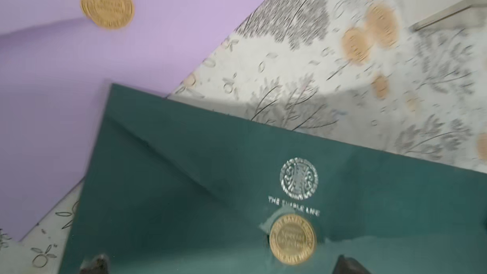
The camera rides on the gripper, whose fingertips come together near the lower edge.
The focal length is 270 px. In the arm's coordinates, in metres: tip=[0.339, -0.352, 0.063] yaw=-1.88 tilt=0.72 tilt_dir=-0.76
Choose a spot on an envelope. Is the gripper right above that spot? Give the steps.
Envelope: at (203, 210)
Spot straight below the gripper: (185, 238)
Offset right in the picture ≈ 0.008 m
Offset up in the picture ≈ 0.013 m
Picture right, in the arm's axes = (cos(yaw), sin(yaw)) = (cos(-1.88), sin(-1.88)) = (-0.304, -0.953)
Picture up, in the arm's axes = (-sin(yaw), cos(yaw)) = (0.953, -0.304)
Move = offset right * picture right + offset up * picture up = 0.008 * (-0.304, -0.953) + 0.013 * (0.953, -0.304) = (0.010, -0.012) m
Goal = tip + move = (0.339, -0.352) + (0.010, -0.012) = (0.349, -0.364) m
Length of the move = sqrt(0.010^2 + (-0.012)^2) = 0.016 m
Lined up (within 0.02 m)? 0.016 < 0.02, so yes
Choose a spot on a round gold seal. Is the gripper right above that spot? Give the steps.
Round gold seal: at (292, 239)
Spot straight below the gripper: (185, 238)
Offset right in the picture ≈ 0.055 m
Offset up in the picture ≈ -0.001 m
Picture right, in the arm's axes = (cos(yaw), sin(yaw)) = (cos(-1.88), sin(-1.88)) = (-0.304, -0.953)
Picture up, in the arm's axes = (-sin(yaw), cos(yaw)) = (0.953, -0.304)
Move = offset right * picture right + offset up * picture up = 0.055 * (-0.304, -0.953) + (-0.001) * (0.953, -0.304) = (-0.018, -0.052) m
Goal = tip + move = (0.339, -0.352) + (-0.018, -0.052) = (0.321, -0.404) m
Length of the move = sqrt((-0.018)^2 + (-0.052)^2) = 0.055 m
Lined up (within 0.02 m)? 0.055 >= 0.02, so no
